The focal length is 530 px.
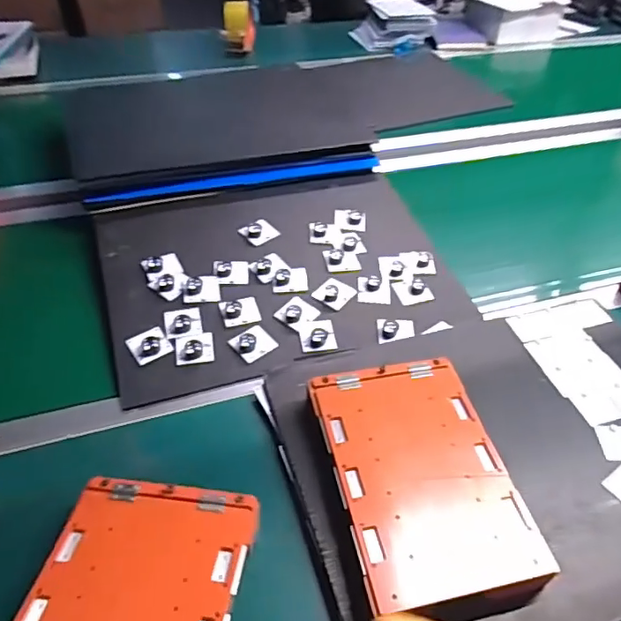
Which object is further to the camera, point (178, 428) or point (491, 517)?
point (178, 428)

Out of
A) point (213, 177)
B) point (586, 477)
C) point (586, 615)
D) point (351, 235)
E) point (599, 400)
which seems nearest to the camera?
point (586, 615)

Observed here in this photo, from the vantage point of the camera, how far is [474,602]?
0.432m

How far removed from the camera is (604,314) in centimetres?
71.6

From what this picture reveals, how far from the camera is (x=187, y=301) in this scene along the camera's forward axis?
71.9 centimetres

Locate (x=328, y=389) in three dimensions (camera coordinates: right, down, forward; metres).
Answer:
(0.020, 0.086, 0.574)

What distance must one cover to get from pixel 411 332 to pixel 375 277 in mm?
101

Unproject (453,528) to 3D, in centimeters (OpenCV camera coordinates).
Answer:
(12.9, 19.6, 46.7)

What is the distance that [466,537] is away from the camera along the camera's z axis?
462 mm

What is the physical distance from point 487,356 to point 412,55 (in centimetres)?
100.9

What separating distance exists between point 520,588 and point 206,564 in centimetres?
27.1

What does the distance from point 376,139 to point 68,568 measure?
0.780 meters

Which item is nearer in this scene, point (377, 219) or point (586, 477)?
point (586, 477)

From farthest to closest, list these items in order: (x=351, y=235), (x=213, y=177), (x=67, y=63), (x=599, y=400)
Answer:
(x=67, y=63)
(x=213, y=177)
(x=351, y=235)
(x=599, y=400)

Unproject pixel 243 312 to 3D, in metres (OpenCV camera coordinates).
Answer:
(-0.090, 0.004, 0.712)

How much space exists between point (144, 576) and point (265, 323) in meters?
0.345

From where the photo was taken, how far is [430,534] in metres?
0.463

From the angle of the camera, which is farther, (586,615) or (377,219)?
(377,219)

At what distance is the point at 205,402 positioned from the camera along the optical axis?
0.627 metres

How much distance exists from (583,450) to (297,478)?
0.315 m

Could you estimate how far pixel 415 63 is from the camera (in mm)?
1359

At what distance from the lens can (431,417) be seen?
21.66 inches

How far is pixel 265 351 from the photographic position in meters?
0.680
